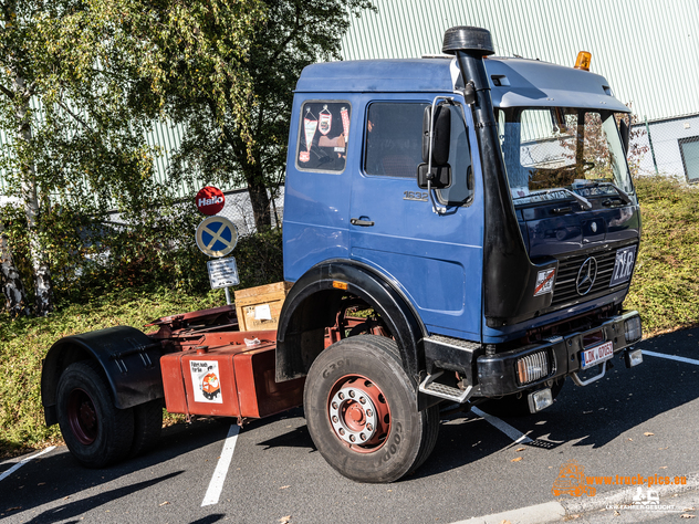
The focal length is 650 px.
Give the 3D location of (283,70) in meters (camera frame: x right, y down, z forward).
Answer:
(-1.28, -3.74, 12.76)

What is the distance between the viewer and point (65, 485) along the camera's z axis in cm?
603

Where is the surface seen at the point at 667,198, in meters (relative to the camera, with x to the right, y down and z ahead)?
(6.32, -1.26, 13.00)

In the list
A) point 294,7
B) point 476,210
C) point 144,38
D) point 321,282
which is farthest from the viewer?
point 294,7

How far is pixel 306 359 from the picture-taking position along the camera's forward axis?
5.44 m

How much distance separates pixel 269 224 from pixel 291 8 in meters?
4.38

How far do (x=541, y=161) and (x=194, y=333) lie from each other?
12.0 ft

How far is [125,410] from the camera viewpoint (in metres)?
6.32

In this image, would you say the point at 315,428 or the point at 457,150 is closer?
the point at 457,150

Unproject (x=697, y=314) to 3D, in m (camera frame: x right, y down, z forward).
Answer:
(4.70, 0.71, 8.84)

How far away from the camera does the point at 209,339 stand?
623cm

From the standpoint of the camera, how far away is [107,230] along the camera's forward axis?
38.4ft

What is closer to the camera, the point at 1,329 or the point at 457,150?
the point at 457,150

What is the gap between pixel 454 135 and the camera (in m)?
4.32

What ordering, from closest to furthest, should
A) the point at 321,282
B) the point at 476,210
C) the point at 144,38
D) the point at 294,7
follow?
the point at 476,210, the point at 321,282, the point at 144,38, the point at 294,7

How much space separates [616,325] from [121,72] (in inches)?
347

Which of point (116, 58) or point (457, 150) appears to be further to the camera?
point (116, 58)

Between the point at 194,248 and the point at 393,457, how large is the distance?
8.27 metres

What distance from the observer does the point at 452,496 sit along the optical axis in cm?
449

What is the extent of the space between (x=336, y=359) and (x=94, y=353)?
8.59 feet

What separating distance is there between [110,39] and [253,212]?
4438mm

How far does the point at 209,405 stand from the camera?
5.73m

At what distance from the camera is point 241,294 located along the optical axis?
6006mm
